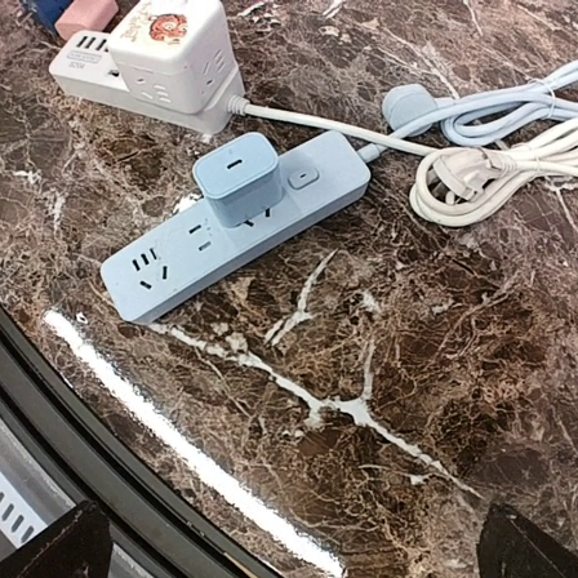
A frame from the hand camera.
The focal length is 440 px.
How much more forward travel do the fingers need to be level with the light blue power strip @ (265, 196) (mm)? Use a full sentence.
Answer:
The along-axis distance from the fingertips to the light blue power strip @ (265, 196) works out to 178 mm.
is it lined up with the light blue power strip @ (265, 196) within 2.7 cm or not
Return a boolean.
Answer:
false
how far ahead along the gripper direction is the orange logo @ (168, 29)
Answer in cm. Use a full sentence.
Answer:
In the gripper's forward direction, the gap from the tips to the orange logo @ (168, 29) measures 19.3 cm.
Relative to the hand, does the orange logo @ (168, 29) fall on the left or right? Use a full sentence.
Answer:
With the gripper as reference, the orange logo @ (168, 29) sits to the left.
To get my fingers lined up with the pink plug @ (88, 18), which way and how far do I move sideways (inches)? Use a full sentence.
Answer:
The left/right gap between the gripper fingers and the pink plug @ (88, 18) measures 7.0 in to the left.
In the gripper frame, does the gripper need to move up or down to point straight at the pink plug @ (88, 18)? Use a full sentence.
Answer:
To aim directly at the pink plug @ (88, 18), the end effector must shift, in its own frame, up.
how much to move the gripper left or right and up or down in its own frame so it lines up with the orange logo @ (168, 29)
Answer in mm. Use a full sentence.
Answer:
To center the orange logo @ (168, 29) on the tool axis, the gripper moves 72 mm to the left and 141 mm up.
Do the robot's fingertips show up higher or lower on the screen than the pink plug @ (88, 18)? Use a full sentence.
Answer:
The robot's fingertips are lower in the image.
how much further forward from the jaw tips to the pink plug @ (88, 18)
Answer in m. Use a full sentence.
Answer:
In the pointing direction, the distance still to close between the jaws and the pink plug @ (88, 18) is 0.308 m.
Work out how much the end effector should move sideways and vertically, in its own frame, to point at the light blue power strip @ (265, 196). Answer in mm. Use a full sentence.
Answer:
In the gripper's frame, pointing the fingers straight at the light blue power strip @ (265, 196) calls for a shift of 17 mm to the left and 41 mm up.
